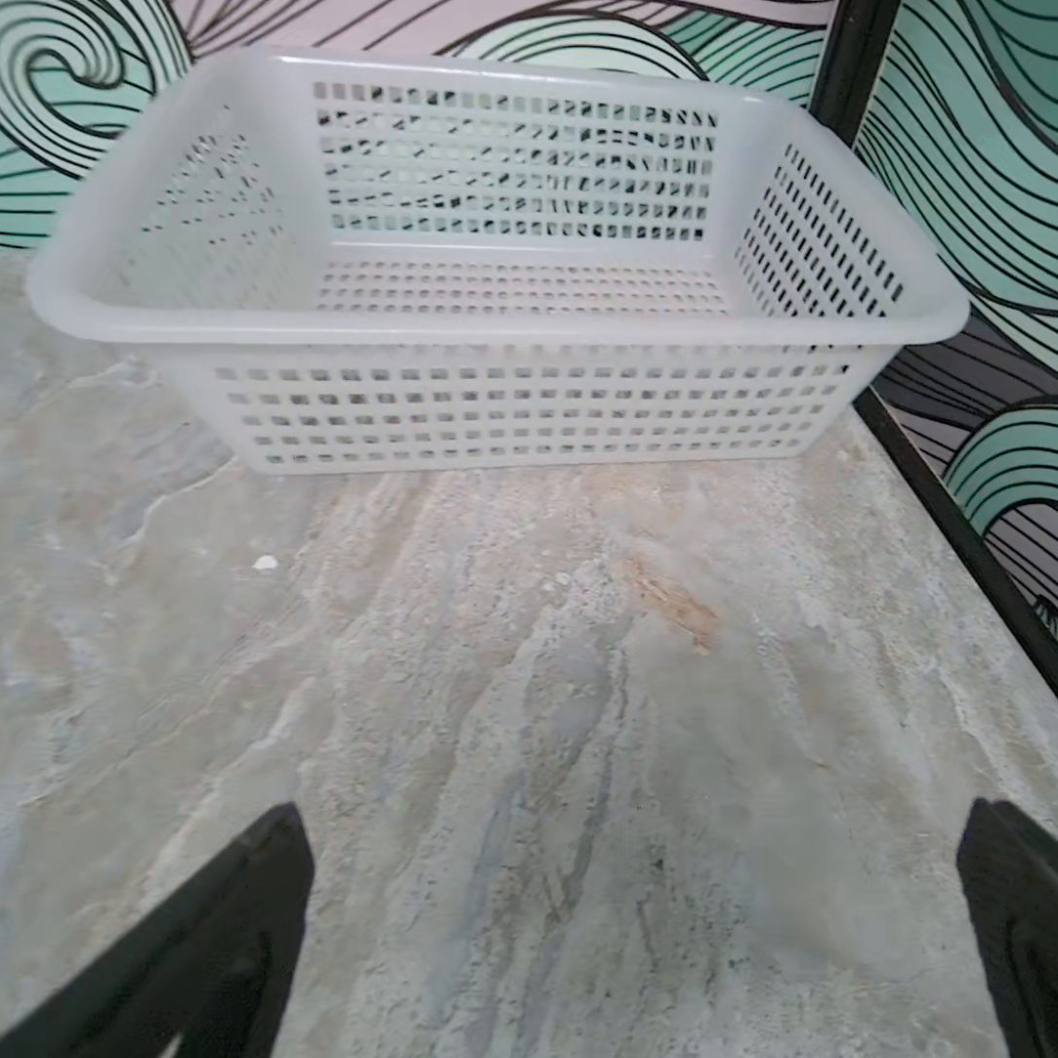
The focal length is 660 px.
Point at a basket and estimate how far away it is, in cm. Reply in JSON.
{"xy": [498, 412], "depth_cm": 28.2}
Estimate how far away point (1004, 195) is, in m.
0.37
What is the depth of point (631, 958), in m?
0.20
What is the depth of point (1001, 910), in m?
0.09
